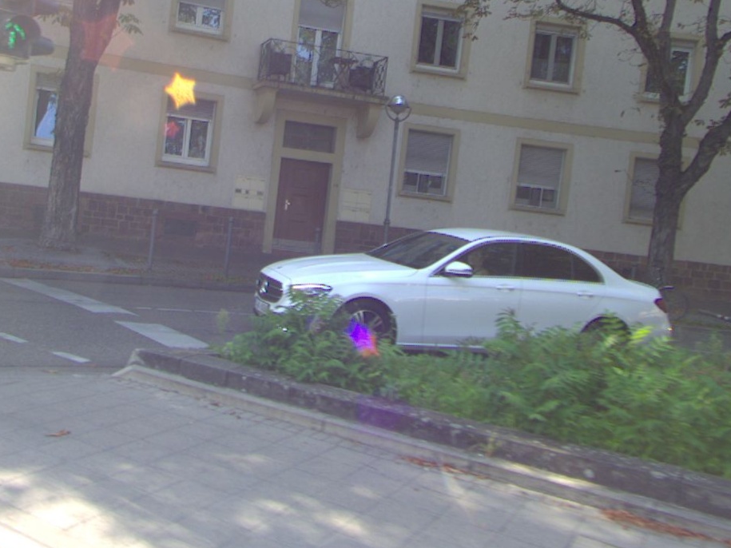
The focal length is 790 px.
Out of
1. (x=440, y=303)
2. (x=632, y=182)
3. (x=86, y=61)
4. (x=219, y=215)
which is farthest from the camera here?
(x=632, y=182)

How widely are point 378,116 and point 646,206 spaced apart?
7574 mm

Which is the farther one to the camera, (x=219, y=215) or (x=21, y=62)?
(x=219, y=215)

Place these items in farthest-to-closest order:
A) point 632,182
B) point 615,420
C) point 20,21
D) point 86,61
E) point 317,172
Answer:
point 632,182 > point 317,172 > point 86,61 > point 615,420 > point 20,21

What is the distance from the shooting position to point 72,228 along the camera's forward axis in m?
13.7

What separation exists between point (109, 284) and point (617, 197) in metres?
14.4

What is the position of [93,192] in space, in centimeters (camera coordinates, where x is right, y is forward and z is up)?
(-617, 1714, 176)

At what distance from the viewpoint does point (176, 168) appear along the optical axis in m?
18.0

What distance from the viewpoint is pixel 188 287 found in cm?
1285

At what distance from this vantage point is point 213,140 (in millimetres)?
18402

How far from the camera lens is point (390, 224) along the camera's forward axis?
57.3 feet

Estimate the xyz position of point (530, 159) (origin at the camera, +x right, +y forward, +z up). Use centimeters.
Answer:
(417, 2123, 288)

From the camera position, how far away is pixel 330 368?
5.95 meters

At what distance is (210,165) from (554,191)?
29.6 ft

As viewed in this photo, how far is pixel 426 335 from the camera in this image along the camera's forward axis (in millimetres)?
8509

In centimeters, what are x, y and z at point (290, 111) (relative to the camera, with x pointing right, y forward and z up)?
(-185, 1904, 382)

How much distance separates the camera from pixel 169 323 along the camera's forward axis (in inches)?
346

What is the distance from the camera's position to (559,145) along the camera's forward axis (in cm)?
2118

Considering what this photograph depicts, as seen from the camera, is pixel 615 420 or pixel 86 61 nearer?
pixel 615 420

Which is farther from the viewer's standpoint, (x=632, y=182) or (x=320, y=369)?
(x=632, y=182)

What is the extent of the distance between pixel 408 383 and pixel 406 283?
2768mm

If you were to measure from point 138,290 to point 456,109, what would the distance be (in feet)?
37.3

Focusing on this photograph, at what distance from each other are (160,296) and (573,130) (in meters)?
13.7
